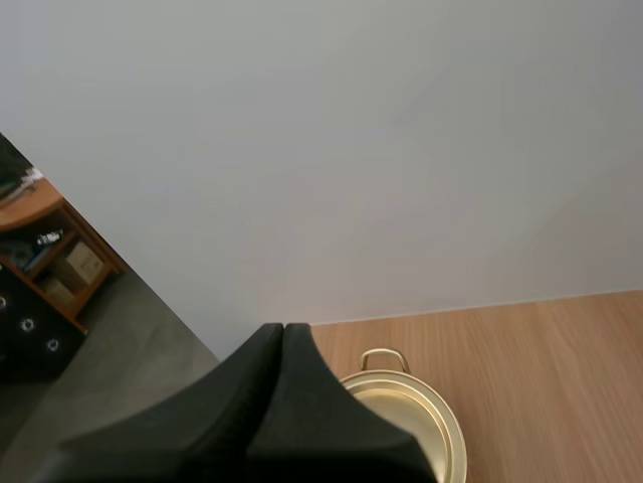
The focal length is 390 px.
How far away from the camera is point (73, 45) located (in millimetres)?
348

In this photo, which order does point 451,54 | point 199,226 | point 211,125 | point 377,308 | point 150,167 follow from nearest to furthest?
point 451,54, point 211,125, point 150,167, point 199,226, point 377,308

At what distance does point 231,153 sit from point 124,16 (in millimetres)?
147

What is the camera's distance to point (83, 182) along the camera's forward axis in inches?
18.05

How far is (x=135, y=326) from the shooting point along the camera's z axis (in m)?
1.986

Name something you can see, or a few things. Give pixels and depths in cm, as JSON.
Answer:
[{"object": "pot", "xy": [411, 417], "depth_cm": 38.3}]

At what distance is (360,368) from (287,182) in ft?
0.877

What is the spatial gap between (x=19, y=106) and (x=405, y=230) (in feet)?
1.410

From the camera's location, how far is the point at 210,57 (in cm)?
34.4

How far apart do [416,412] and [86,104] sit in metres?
0.449

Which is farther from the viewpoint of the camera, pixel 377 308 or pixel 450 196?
pixel 377 308

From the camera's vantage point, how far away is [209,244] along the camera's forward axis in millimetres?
510

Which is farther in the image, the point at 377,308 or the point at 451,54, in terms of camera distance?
the point at 377,308

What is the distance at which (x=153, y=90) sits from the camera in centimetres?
36.9

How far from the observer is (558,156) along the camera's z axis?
377 millimetres

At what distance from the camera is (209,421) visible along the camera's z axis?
61mm

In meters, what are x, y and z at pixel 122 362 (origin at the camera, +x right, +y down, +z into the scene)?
(-0.960, 0.568, 1.802)

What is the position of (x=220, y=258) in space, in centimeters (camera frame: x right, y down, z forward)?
(-14.6, 2.4, 52.7)
